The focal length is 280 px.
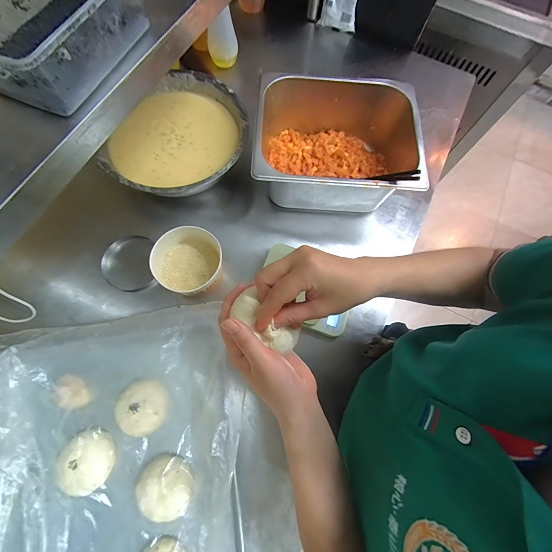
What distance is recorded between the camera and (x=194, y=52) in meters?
0.75

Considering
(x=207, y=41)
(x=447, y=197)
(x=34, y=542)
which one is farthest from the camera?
(x=447, y=197)

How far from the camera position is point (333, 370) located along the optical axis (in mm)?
560

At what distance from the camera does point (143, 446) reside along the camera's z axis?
462 millimetres

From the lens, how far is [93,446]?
1.452ft

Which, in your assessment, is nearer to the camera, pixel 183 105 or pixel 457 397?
pixel 457 397

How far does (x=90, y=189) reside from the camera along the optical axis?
615 mm

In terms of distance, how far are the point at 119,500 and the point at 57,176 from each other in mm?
610

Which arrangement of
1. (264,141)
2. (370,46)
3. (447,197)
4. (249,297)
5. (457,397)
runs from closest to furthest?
1. (457,397)
2. (249,297)
3. (264,141)
4. (370,46)
5. (447,197)

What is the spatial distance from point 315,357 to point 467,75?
3.074ft

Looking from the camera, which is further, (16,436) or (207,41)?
(207,41)

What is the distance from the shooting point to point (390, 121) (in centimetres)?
61.9

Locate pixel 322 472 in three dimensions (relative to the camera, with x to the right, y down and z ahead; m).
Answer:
(0.045, 0.191, 0.270)

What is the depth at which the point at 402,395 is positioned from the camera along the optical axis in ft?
0.87

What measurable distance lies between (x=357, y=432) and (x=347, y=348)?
0.832ft

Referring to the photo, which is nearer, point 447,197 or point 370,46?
point 370,46

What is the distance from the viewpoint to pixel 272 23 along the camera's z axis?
86.5 centimetres

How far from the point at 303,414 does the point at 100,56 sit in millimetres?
465

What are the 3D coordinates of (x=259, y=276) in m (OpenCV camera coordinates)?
(-0.016, 0.001, 0.264)

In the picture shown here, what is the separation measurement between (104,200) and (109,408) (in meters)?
0.45

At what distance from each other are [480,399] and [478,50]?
1052 millimetres

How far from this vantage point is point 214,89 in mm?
642

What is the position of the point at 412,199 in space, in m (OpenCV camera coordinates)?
(0.324, -0.182, 0.657)
